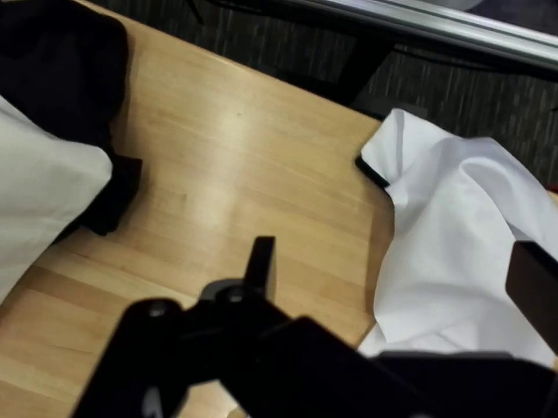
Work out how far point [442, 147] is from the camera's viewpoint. approximately 45.7 centimeters
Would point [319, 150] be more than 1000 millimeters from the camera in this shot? no
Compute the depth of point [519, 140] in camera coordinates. approximately 156.7 centimeters
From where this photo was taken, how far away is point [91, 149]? approximately 38.0 centimeters
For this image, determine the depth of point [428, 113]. approximately 157.7 centimeters
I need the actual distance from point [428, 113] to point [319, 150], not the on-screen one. approximately 125.3 centimeters
